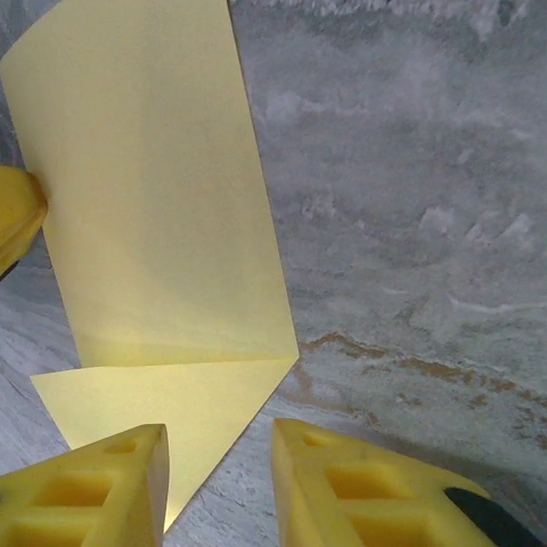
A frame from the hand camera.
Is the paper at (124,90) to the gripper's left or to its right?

left

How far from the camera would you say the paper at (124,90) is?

0.118 metres

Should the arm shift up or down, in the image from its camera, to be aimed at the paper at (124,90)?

up

